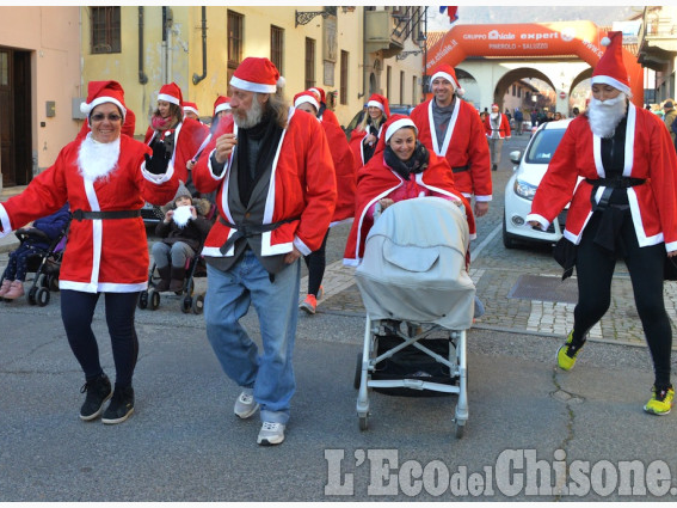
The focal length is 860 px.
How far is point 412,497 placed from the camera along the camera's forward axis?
3.71 meters

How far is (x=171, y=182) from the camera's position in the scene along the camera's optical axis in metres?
4.48

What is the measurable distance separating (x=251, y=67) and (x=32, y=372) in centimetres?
262

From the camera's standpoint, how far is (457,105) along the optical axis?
6937 millimetres

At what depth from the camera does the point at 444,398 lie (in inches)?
199

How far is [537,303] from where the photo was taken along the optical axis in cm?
785

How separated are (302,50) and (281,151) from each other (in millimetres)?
22064

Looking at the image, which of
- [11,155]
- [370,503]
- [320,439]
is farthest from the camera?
[11,155]

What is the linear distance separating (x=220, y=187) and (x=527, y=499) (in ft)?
6.97

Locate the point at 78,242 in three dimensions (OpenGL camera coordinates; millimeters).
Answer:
(-1384, 63, -4564)

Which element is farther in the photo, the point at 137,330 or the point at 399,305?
the point at 137,330

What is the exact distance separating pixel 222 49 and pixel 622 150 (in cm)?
1691

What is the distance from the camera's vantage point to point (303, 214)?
4.35 metres

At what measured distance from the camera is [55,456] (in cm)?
413

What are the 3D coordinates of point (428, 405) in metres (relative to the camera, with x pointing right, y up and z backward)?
(0.51, -0.87, -4.92)

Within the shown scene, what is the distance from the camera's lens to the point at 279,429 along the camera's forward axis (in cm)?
433

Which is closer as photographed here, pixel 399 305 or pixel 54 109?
pixel 399 305

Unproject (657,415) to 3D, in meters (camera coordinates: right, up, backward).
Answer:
(1.77, -0.89, -4.75)

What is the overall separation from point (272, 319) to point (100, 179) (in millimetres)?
1174

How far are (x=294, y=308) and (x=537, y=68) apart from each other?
2106 inches

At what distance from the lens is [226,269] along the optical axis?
4334 mm

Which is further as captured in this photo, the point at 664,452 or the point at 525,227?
the point at 525,227

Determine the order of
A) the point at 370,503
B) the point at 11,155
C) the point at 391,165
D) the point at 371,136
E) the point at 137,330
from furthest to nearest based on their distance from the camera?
the point at 11,155 > the point at 371,136 > the point at 137,330 > the point at 391,165 > the point at 370,503
